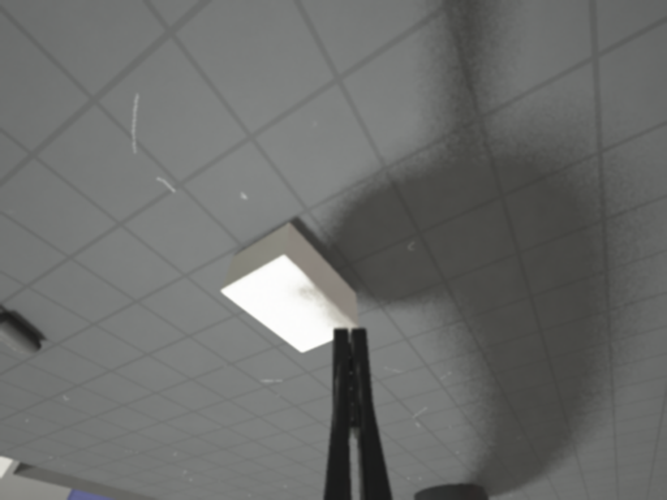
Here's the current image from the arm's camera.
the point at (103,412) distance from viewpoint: 23.6 centimeters
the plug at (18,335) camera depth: 16.3 centimeters
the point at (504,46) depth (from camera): 9.2 centimeters
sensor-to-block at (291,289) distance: 12.4 centimeters
